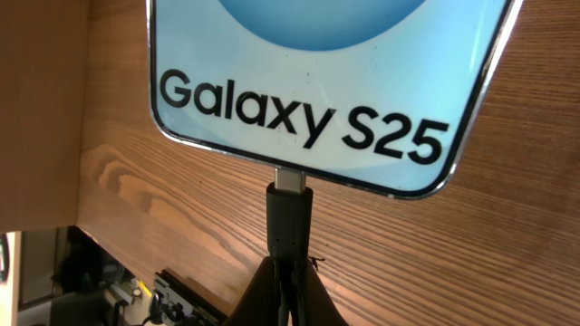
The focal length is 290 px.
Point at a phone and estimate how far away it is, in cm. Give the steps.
Location: (329, 89)
Edges: (150, 99), (482, 99)
Size in the image = 482 - 150 = 332 px
True size ≈ 7.0 cm
Distance from the camera = focal length * true size / size in the image = 290 * 7.0 / 332 = 6.1 cm
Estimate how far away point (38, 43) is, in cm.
63.3
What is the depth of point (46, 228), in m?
0.713
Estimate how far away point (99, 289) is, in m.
2.063
